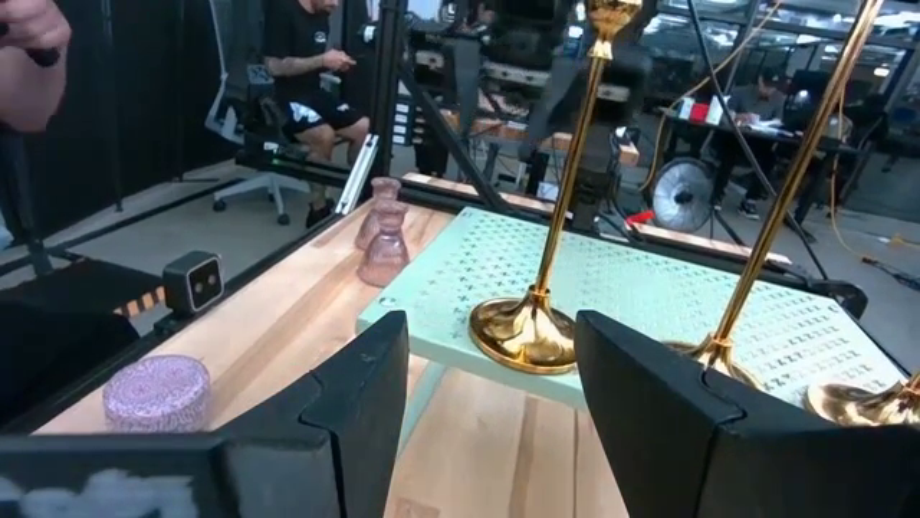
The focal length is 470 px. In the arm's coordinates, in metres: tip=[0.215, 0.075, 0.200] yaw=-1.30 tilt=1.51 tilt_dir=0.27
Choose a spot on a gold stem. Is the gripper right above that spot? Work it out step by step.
Gold stem: at (525, 330)
Where the gripper would land: below the picture
Gap right in the picture ~ 0.032 m
Gap up in the picture ~ 0.116 m
Picture right, in the arm's axes = (cos(yaw), sin(yaw)) = (cos(-1.30), sin(-1.30)) = (0.267, -0.964)
Picture up, in the arm's axes = (-sin(yaw), cos(yaw)) = (0.964, 0.267)
Move = gap right * picture right + gap up * picture up = 0.032 * (0.267, -0.964) + 0.116 * (0.964, 0.267) = (0.120, 0.000) m
Goal = tip + move = (0.215, 0.075) + (0.120, 0.000) = (0.335, 0.075) m
Length of the move = sqrt(0.120**2 + 0.000**2) = 0.120 m
Lined up (within 0.02 m)? 0.120 >= 0.02, so no
